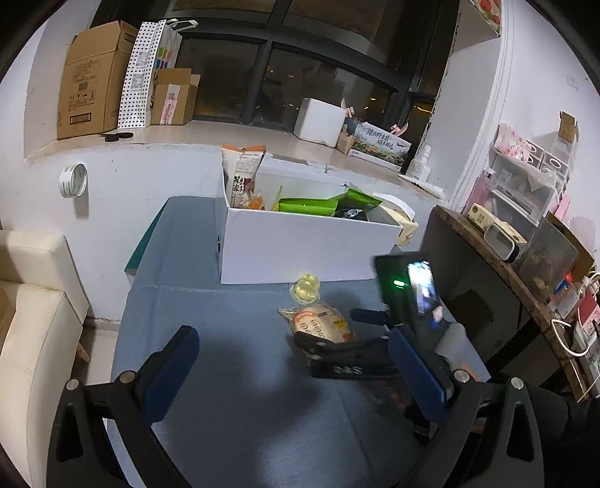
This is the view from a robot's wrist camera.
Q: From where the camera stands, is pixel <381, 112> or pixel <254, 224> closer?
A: Pixel <254, 224> sits closer.
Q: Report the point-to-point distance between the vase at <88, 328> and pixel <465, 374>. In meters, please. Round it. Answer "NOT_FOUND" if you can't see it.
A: NOT_FOUND
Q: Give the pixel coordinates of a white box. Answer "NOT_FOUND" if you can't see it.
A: <300, 247>
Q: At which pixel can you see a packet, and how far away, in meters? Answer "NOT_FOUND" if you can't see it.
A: <320, 324>, 0.28 m
